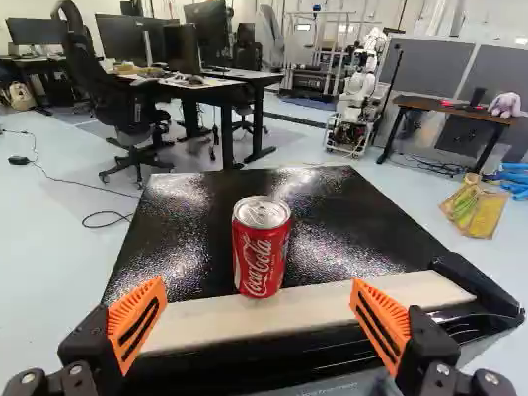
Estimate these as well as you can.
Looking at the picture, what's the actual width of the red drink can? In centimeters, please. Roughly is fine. 5
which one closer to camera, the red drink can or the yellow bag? red drink can
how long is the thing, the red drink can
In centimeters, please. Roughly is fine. 11
